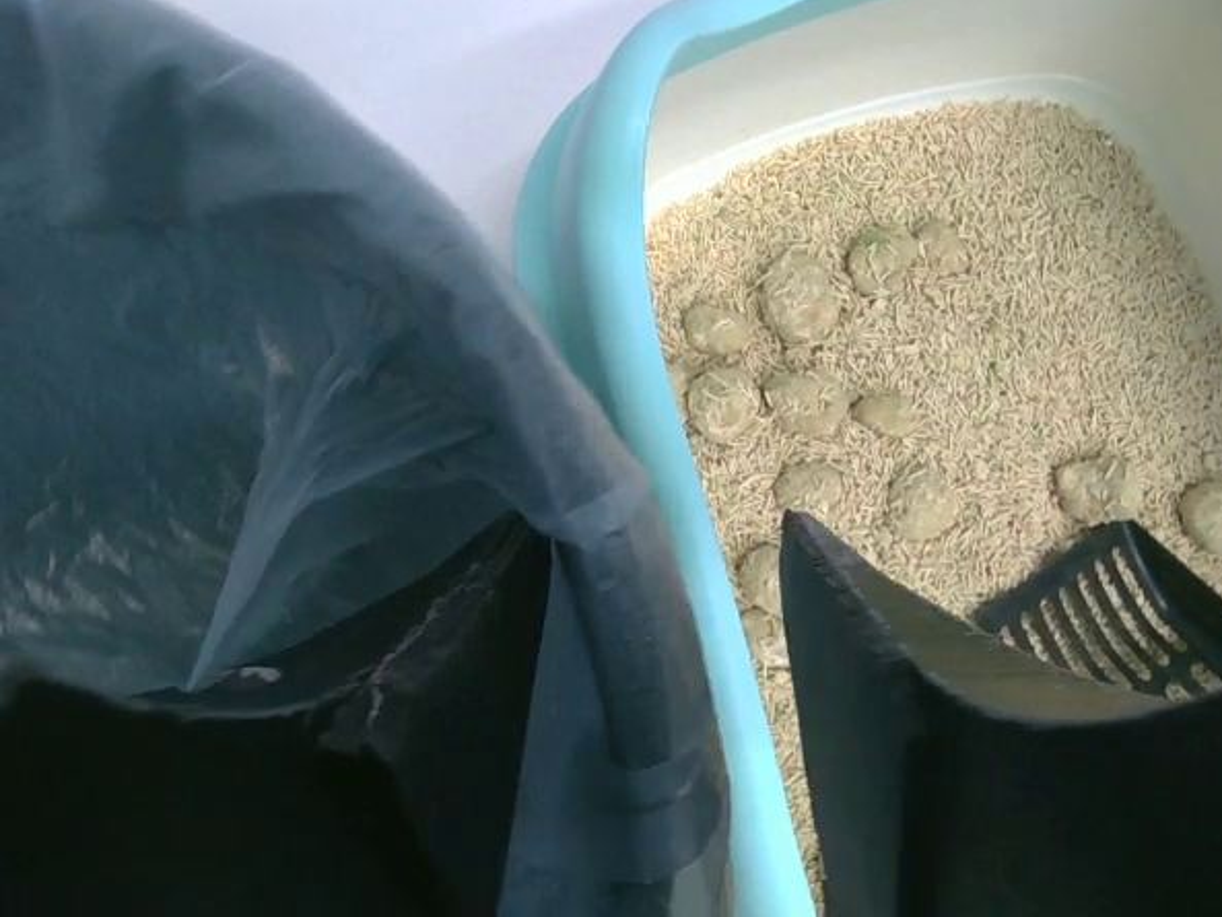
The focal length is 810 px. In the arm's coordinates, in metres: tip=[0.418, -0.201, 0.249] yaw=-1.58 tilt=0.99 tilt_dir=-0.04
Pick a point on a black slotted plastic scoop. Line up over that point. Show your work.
Black slotted plastic scoop: pixel (1119, 613)
Spot straight below the gripper: (660, 528)
Gap right in the image: about 0.213 m
Gap up in the image: about -0.038 m
Image right, in the arm's axes = (cos(yaw), sin(yaw)) = (cos(-1.58), sin(-1.58)) = (-0.009, -1.000)
Image up, in the arm's axes = (-sin(yaw), cos(yaw)) = (1.000, -0.009)
Move = gap right * image right + gap up * image up = 0.213 * (-0.009, -1.000) + (-0.038) * (1.000, -0.009) = (-0.040, -0.213) m
Goal = tip + move = (0.418, -0.201) + (-0.040, -0.213) = (0.378, -0.414) m
Length of the move = sqrt((-0.040)^2 + (-0.213)^2) = 0.217 m
Lined up before moving (within 0.02 m)? 0.217 >= 0.02, so no
